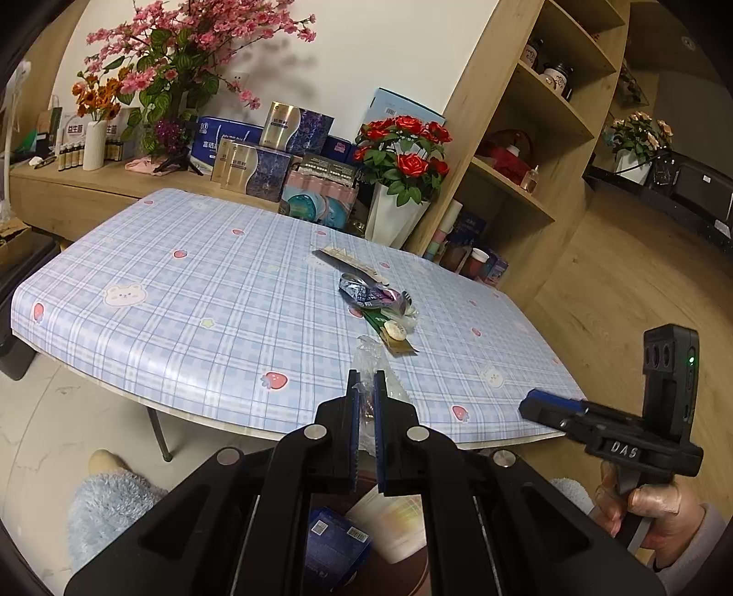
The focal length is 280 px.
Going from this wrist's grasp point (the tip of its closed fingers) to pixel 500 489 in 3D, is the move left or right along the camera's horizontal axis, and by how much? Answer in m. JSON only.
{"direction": "right", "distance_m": 0.032}

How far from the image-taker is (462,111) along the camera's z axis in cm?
74.6

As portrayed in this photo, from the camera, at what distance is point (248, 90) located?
0.77 m

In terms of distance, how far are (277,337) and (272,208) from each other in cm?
59.8

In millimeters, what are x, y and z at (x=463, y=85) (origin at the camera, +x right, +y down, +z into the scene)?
(371, -822, 771)

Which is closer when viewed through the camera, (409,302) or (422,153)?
(409,302)

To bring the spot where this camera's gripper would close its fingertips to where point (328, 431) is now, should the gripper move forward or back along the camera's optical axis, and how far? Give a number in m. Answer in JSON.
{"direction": "back", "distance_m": 0.053}

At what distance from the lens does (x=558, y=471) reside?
63.0 centimetres

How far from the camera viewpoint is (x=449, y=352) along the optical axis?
485 mm

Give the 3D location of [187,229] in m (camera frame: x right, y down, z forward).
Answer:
(-0.354, -0.151, 0.471)

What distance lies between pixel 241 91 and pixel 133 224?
648 mm

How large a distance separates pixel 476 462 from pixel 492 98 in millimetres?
872

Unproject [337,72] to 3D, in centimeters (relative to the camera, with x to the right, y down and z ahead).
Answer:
(-9.9, -86.0, 78.0)

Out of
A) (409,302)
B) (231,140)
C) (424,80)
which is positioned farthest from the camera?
(424,80)

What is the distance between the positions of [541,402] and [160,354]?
36.7cm

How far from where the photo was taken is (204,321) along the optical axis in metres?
0.32

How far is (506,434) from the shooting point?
1.227 feet

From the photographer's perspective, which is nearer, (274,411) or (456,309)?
(274,411)

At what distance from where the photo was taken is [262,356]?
316mm

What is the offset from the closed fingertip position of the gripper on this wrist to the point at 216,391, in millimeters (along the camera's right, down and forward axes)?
(-155, 56, 126)

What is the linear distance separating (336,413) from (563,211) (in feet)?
3.48

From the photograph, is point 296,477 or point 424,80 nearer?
point 296,477

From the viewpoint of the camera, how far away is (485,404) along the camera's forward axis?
0.40 metres

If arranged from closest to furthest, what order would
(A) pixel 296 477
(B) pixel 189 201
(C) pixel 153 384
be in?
(A) pixel 296 477 → (C) pixel 153 384 → (B) pixel 189 201

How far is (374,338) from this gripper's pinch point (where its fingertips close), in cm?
30.4

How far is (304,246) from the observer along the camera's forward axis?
59.9cm

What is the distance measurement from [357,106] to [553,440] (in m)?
1.37
